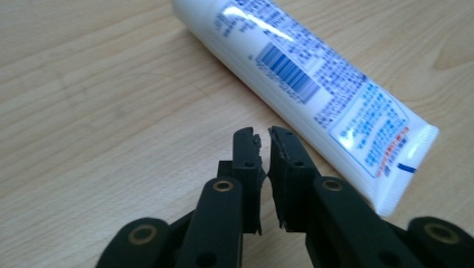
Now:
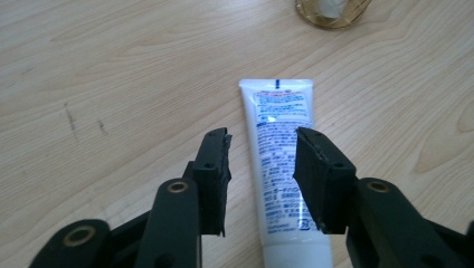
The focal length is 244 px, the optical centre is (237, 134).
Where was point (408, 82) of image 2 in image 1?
out of view
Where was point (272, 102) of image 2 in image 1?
out of view
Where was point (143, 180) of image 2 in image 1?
[116, 49]
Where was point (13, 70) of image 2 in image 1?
out of view
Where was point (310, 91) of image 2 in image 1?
out of view
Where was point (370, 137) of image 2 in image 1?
[386, 31]
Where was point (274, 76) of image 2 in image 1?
out of view
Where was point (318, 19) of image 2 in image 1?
out of view
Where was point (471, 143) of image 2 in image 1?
out of view
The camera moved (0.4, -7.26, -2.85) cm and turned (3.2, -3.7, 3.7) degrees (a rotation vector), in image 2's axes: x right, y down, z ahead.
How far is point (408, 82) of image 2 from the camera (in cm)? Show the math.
Same point in image 1: out of view, so can't triangulate
Depth by eye ≈ 21.5 cm
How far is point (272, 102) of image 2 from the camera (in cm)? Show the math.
Same point in image 1: out of view, so can't triangulate
Depth by eye ≈ 19.2 cm
